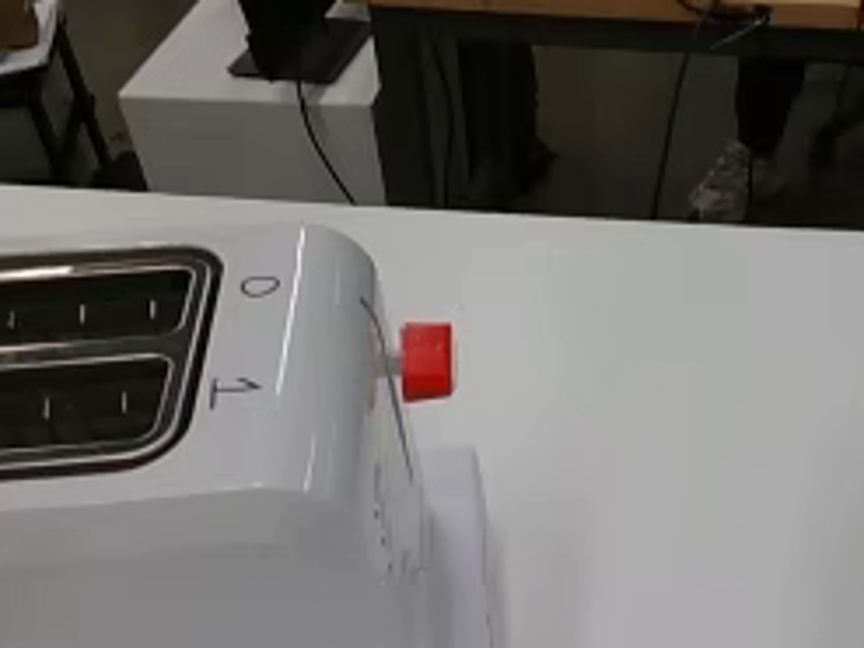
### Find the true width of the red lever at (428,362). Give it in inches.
0.8 inches

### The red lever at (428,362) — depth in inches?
15.7 inches

